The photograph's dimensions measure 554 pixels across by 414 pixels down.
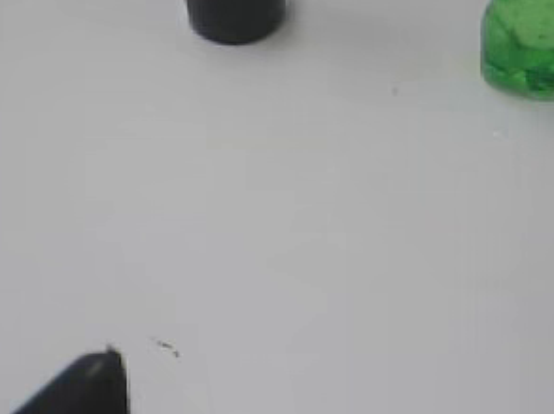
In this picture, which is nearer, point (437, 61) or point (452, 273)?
point (452, 273)

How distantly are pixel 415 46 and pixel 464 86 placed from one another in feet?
0.146

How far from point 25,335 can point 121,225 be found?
0.233 feet

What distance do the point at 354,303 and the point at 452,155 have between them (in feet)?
0.361

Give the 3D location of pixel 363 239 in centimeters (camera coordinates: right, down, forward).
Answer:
(4.2, 1.6, 44.5)

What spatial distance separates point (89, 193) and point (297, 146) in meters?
0.109

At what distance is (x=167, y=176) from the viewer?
0.476 m

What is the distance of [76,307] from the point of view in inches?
16.68

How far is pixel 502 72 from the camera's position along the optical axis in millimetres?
507

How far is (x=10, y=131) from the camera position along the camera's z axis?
500 millimetres

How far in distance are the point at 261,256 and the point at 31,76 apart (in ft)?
0.611

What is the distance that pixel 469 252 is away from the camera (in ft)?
1.437

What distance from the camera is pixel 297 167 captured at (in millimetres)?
480

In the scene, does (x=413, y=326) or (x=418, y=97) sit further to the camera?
(x=418, y=97)

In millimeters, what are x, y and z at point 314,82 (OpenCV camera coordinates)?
(21, -71, 524)

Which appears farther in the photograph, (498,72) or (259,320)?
(498,72)

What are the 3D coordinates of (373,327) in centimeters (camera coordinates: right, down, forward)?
(4.3, 5.4, 41.1)

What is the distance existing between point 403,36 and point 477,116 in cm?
8.0

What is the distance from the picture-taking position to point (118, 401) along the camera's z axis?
115 millimetres

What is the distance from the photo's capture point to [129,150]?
49.1cm

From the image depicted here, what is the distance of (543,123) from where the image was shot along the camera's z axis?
49.7cm
